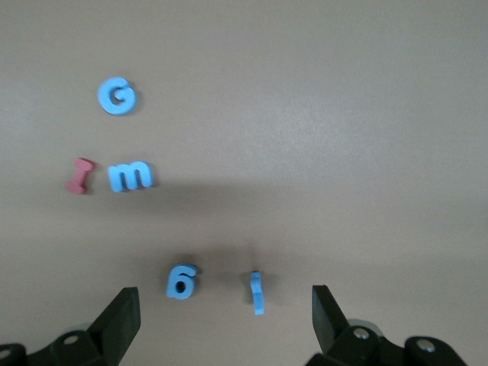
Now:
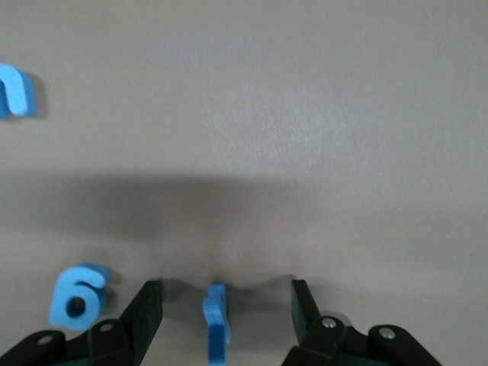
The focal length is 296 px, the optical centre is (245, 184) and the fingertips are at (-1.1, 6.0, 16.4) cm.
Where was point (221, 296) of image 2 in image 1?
[259, 278]
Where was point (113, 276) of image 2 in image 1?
[198, 270]
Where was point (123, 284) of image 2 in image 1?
[203, 274]
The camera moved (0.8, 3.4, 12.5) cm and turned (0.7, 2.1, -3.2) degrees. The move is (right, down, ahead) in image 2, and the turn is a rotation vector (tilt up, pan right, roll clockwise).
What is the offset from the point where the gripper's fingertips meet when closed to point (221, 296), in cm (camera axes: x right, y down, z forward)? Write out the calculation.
Match in image 1: (259, 278)
Lens distortion: small, but the point shifts too little to triangulate reliably
Depth: about 14.4 cm
Right of the camera = (x - centre x) * depth / focal length = (221 - 245) * 14.4 / 296 = -1.2 cm
Down from the camera = (y - centre y) * depth / focal length = (296 - 184) * 14.4 / 296 = 5.4 cm
From the fingertips = (right, down, depth) - fingertips = (-1.2, 5.4, 14.4) - (-1.1, 6.0, 16.4) = (-0.1, -0.6, -2.0) cm
Is that point where the fingertips would close? yes
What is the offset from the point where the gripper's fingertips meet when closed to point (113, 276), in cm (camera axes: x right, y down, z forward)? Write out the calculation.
Match in image 1: (198, 270)
Lens distortion: small
Without the rotation = (198, 270) rotated by (-0.7, -2.1, 3.2) degrees = (182, 271)
Shift in x = 182 - 113 = 69 px
Pixels from centre = 182 - 245 = -63 px
Depth = (focal length * move right - pixels from centre * move ahead) / shift = (296 * 0.8 - (-63) * 12.5) / 69 = (236.8 - (-787.5)) / 69 = 1024.3 / 69 = 14.8 cm
Right of the camera = (x - centre x) * depth / focal length = (113 - 245) * 14.8 / 296 = -6.6 cm
Down from the camera = (y - centre y) * depth / focal length = (276 - 184) * 14.8 / 296 = 4.6 cm
From the fingertips = (right, down, depth) - fingertips = (-6.6, 4.6, 14.8) - (-1.1, 6.0, 16.4) = (-5.5, -1.4, -1.6) cm
Is that point where the fingertips would close? no
